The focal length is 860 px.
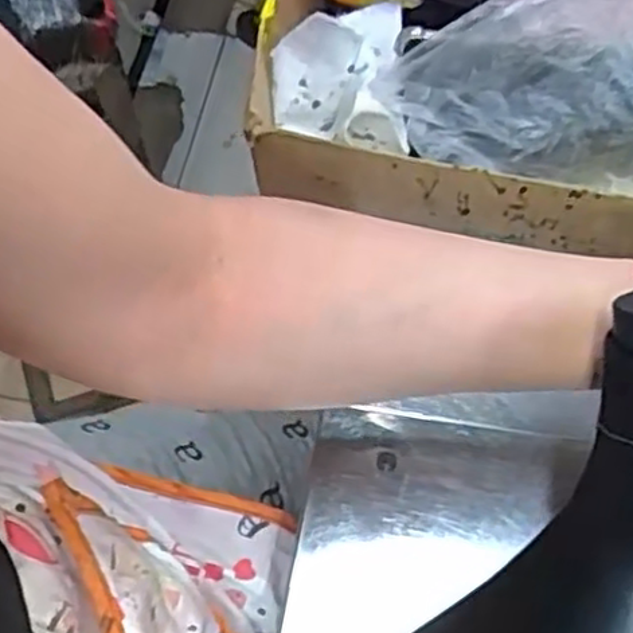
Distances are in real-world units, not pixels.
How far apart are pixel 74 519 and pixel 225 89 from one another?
139.6cm

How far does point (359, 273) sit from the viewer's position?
329 mm

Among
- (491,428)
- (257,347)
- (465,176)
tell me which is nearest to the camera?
(257,347)

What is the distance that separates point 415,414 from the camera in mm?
474

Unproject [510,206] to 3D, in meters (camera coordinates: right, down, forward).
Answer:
(0.094, -0.053, 0.426)

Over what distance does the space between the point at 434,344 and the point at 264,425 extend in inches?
7.97

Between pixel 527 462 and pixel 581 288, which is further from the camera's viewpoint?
pixel 527 462

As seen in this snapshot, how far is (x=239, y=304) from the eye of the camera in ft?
1.05

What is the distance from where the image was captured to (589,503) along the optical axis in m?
0.33

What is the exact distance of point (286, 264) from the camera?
326 mm

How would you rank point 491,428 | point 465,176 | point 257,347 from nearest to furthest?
point 257,347 → point 465,176 → point 491,428

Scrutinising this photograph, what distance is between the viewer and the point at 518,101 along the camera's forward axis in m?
0.43

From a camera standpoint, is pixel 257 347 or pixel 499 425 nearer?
pixel 257 347

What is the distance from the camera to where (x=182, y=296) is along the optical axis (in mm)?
303

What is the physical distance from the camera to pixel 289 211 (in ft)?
1.11

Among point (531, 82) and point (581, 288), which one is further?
point (531, 82)

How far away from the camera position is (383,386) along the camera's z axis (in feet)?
1.13

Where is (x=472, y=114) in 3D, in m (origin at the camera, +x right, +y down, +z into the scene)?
(0.078, -0.100, 0.441)

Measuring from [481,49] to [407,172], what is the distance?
72 millimetres

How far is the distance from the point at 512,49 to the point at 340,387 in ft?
0.65

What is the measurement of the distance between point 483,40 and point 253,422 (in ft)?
0.80

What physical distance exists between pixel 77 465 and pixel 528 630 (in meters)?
0.22

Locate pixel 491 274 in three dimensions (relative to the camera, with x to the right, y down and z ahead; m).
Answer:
(0.069, -0.016, 0.343)
